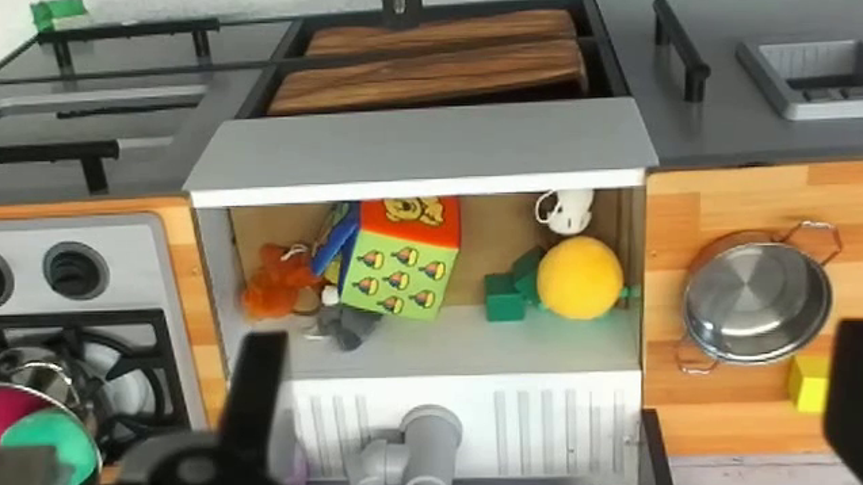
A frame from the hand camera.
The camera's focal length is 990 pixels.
> To centre the yellow ball in the frame, would a right or left pan of the camera help?
right
> If the bright yellow block at pixel x=802, y=394 were turned to face away from the yellow ball, which way would it face in the image, right or left?
right
> If fog creeps into the image from the bottom edge, which of the yellow ball or the bright yellow block at pixel x=802, y=394 is swallowed first?
the bright yellow block
> Would shoving the bright yellow block at pixel x=802, y=394 rightward bring it closer to the middle of the picture?
no
